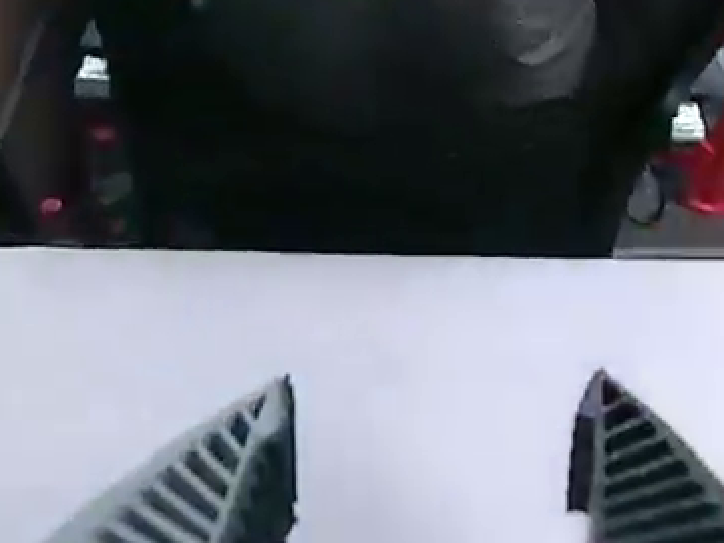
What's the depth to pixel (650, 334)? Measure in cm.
About 46.0 centimetres.
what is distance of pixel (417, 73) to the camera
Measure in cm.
About 68.0 centimetres.
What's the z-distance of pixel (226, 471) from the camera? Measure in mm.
About 109 millimetres.
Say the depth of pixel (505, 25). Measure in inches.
About 25.1 inches.
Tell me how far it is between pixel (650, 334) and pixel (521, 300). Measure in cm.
About 6.5 centimetres.
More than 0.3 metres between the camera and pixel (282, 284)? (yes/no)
Yes.
